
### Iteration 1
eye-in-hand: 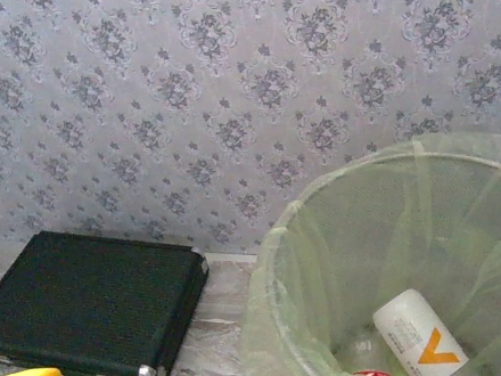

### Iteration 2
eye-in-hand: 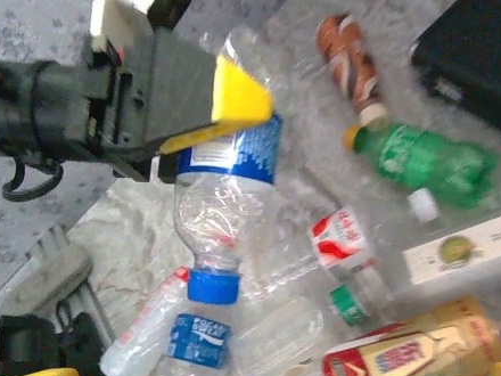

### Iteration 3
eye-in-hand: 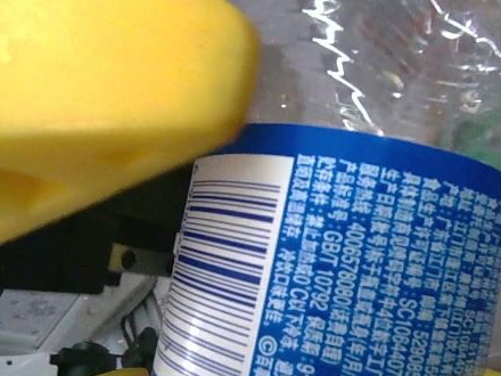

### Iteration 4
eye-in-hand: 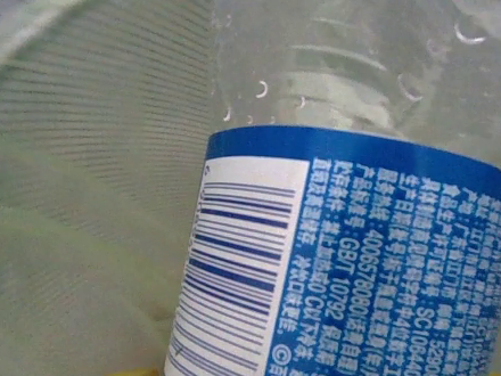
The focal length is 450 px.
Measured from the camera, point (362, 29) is 7.7 cm away.
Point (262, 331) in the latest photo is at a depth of 5.8 cm.
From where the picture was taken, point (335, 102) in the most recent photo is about 7.1 cm away.
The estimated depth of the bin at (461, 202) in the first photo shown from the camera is 40.8 cm.
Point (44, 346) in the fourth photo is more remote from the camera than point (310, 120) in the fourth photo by 8.3 cm.
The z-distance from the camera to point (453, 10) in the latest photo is 7.8 cm.
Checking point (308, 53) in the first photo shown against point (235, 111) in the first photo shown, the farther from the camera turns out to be point (235, 111) in the first photo shown.
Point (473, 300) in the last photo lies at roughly 5.6 cm from the camera.
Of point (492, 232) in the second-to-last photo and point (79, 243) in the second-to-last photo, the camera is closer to point (492, 232) in the second-to-last photo.
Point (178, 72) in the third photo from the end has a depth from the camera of 23.1 cm.
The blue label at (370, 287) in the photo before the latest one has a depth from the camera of 5.5 cm.
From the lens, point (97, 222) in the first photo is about 76.7 cm away.
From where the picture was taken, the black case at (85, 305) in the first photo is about 62.0 cm away.
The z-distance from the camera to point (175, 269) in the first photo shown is 63.8 cm.
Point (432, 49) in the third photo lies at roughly 7.3 cm from the camera.
